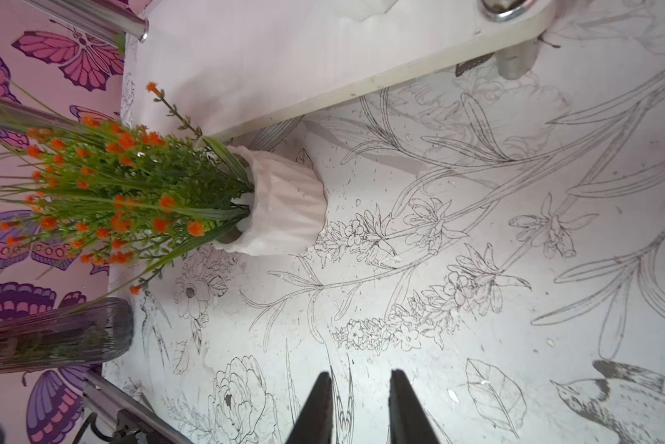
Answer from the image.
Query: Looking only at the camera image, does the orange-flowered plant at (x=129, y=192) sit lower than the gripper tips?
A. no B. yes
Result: A
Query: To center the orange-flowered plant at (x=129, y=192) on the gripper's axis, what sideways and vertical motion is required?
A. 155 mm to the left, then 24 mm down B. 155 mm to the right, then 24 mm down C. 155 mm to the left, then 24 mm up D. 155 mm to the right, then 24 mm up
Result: C
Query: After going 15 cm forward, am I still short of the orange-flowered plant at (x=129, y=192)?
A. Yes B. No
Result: B
